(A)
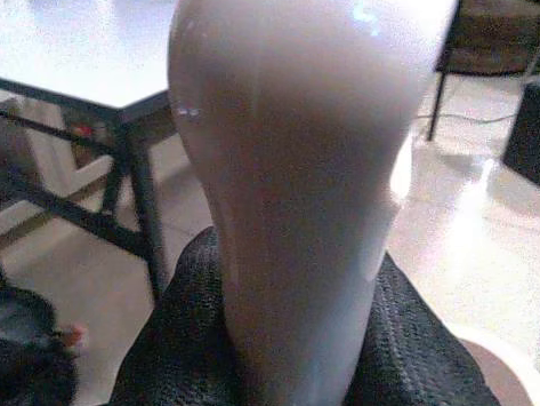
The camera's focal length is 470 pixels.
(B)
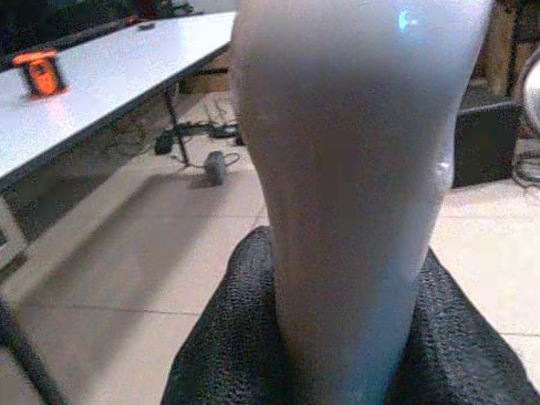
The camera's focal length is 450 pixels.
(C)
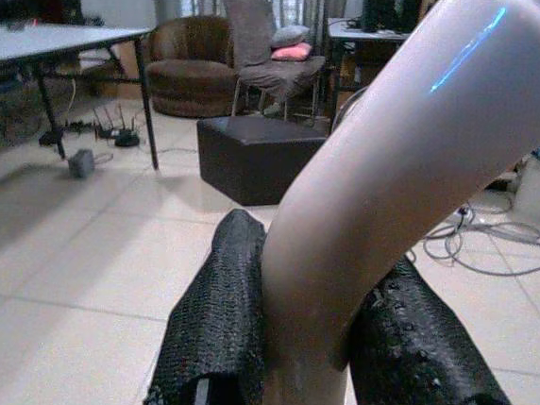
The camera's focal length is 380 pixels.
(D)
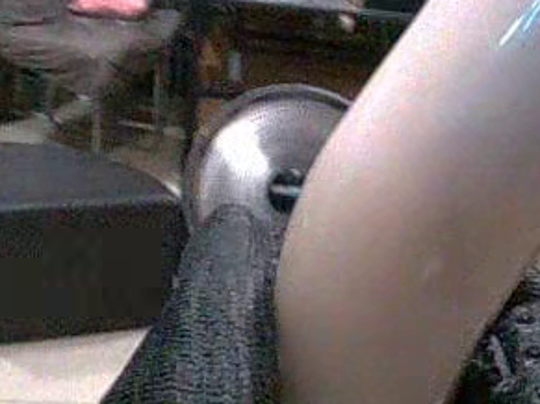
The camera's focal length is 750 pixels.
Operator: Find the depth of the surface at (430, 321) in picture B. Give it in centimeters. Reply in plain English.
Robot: Somewhere near 6.2 cm.
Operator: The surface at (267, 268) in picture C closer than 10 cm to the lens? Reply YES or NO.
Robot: YES
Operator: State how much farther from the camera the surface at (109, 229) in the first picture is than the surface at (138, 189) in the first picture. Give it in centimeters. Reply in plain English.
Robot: My estimate is 9.1 cm.
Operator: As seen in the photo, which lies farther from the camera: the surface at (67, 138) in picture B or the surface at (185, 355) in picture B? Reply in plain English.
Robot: The more distant is the surface at (67, 138) in picture B.
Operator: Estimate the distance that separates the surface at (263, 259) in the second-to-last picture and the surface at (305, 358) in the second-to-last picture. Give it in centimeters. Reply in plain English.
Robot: Just about 2.1 cm.
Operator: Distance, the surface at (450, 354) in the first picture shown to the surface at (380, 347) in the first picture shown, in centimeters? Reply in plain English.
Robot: Estimated: 0.9 cm.
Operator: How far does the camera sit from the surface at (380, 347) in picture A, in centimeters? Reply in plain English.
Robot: Around 6.1 cm.
